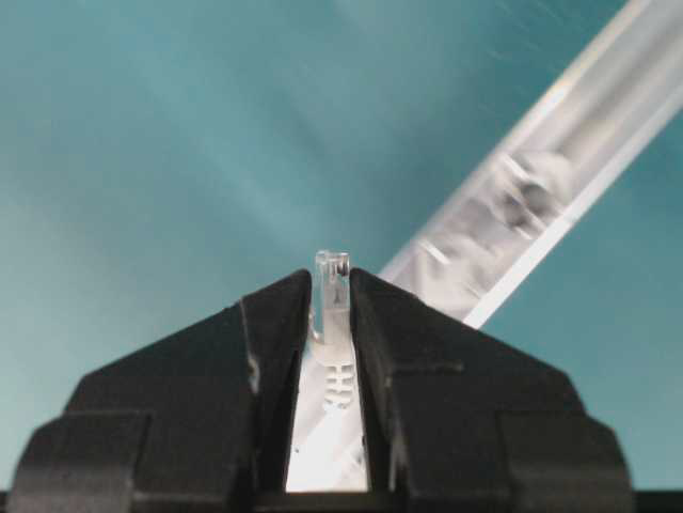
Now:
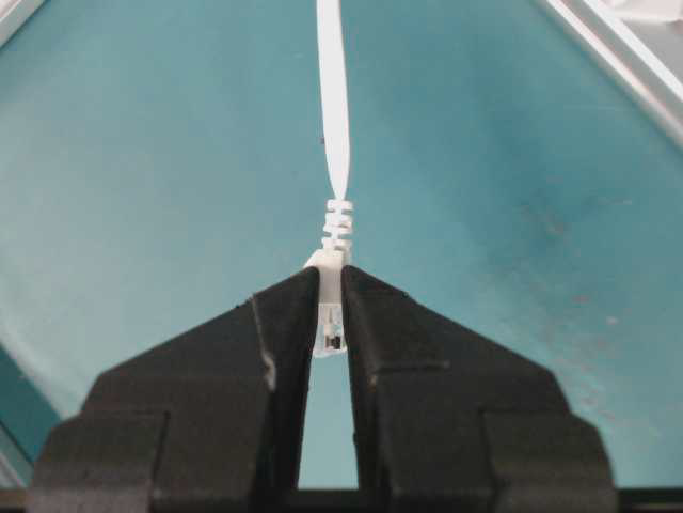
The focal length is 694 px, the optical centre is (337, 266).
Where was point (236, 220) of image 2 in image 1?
out of view
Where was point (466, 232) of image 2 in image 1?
out of view
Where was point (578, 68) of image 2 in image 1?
out of view
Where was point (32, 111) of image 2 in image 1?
hidden
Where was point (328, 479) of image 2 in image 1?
out of view
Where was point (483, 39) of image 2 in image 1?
out of view
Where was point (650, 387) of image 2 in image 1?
out of view
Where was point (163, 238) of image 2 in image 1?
out of view
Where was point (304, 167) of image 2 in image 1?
out of view
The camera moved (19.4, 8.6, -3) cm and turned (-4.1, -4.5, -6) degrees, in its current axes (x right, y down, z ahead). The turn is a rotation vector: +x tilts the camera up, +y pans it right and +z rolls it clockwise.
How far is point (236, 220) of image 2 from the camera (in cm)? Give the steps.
In image 1: out of view, so can't triangulate
Depth ~ 24.3 cm
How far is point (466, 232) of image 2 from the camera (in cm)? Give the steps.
In image 1: out of view, so can't triangulate
Depth ~ 23.0 cm
